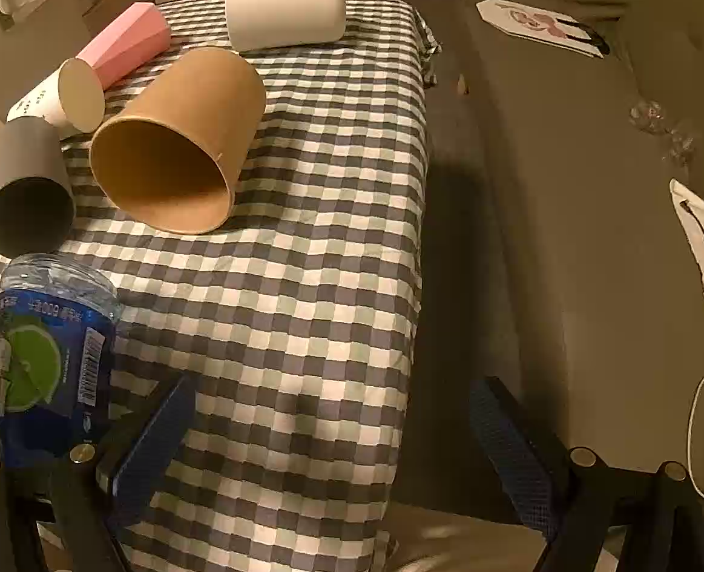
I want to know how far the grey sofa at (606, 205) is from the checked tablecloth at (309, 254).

Roughly 52.6 centimetres

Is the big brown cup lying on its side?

Yes, it is.

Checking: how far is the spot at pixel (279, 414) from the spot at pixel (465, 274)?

Roughly 68.7 centimetres

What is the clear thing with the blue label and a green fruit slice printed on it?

A plastic drink bottle

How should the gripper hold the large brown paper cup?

Gently, so it doesn't get crushed.

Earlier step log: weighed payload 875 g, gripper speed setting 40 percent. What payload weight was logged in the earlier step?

875 g

